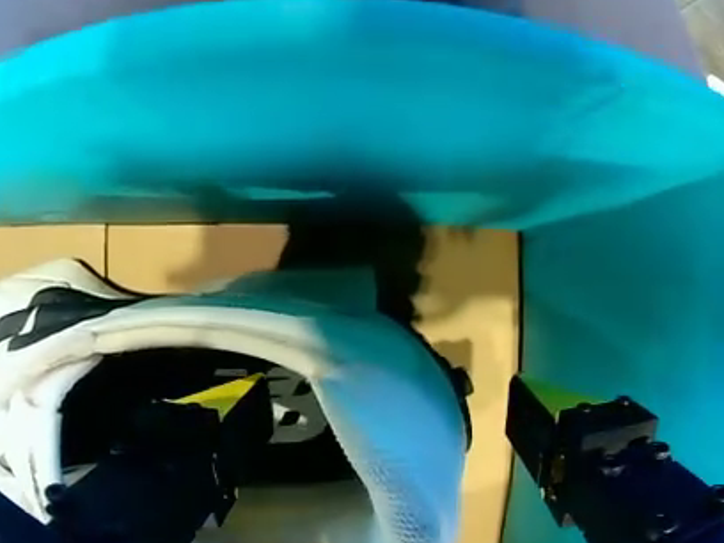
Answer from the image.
Okay, the shoe at 368,355 versus the shoebox at 359,105: which one's closer to the camera?
shoebox
Okay, the point at 535,204 versus the point at 290,217: which one's closer to the camera?
point at 535,204
Okay, the point at 405,414 versus the point at 476,330: which one's closer to the camera?
point at 405,414
Okay, the point at 495,423 versus the point at 565,89: which one's closer to the camera?
point at 565,89
Tell me the distance from the viewpoint to the point at 267,354. Report lengths in m. Leave out the unit.
0.083
How far is the shoebox at 359,105 to the shoe at 368,355 (m)? Leave out the unit.
0.050
